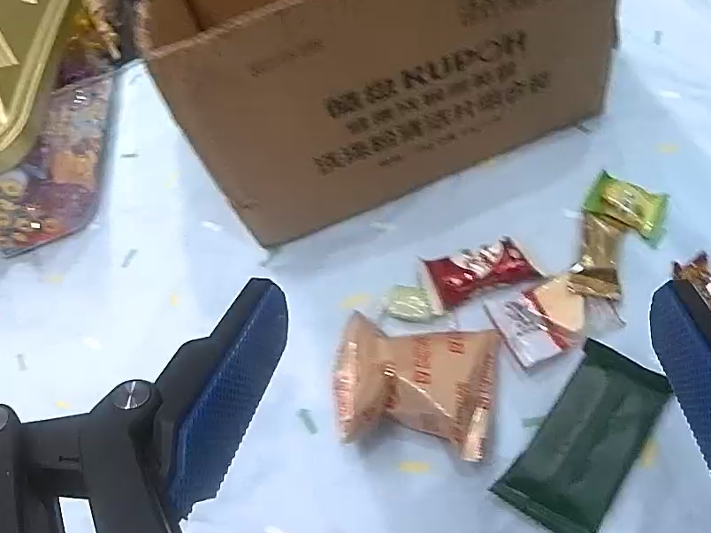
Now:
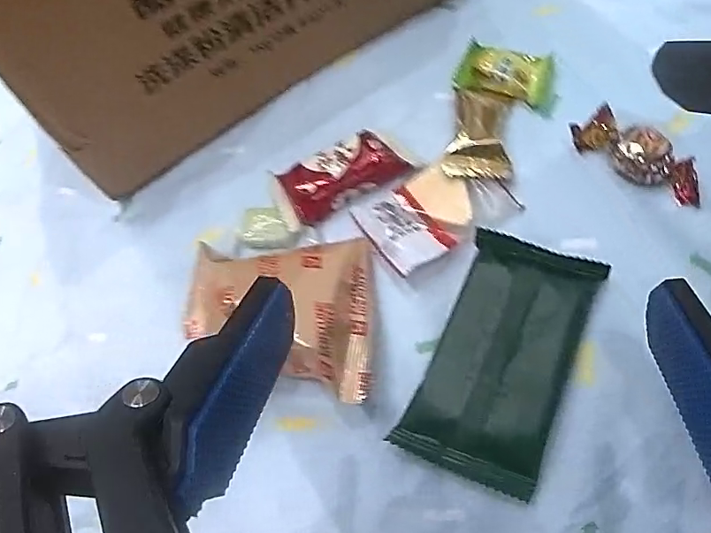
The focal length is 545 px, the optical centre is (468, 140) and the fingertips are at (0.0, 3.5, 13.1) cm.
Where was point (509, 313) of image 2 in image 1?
[601, 408]
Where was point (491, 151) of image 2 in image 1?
[606, 274]
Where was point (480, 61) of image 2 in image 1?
[607, 191]
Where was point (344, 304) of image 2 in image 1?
[475, 383]
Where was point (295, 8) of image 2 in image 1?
[461, 120]
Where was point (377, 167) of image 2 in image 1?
[514, 273]
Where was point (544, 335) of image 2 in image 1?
[625, 429]
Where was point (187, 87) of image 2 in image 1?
[355, 171]
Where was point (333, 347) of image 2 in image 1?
[465, 417]
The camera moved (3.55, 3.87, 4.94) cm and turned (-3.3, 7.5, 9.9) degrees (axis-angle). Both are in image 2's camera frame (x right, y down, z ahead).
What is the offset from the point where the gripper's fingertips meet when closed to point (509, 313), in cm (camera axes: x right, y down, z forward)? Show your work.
Match in image 1: (601, 408)
Lens distortion: too large to triangulate
Depth by eye ~ 19.1 cm
Right of the camera ~ 1.5 cm
Down from the camera ~ 6.3 cm
Offset = (right, down, depth) - fingertips = (1.5, 6.3, 19.1) - (0.0, 3.5, 13.1) = (1.5, 2.8, 6.0) cm
Would closing now pinch that exact spot? no
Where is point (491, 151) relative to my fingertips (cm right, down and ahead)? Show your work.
Match in image 1: (606, 274)
Lens distortion: too large to triangulate
Depth by eye ~ 22.9 cm
Right of the camera = (x - centre x) * depth / focal length = (491 - 468) * 22.9 / 545 = 1.0 cm
Down from the camera = (y - centre y) * depth / focal length = (151 - 140) * 22.9 / 545 = 0.5 cm
Offset = (right, down, depth) - fingertips = (1.0, 0.5, 22.9) - (0.0, 3.5, 13.1) = (1.0, -3.0, 9.8) cm
Would closing now pinch that exact spot? no
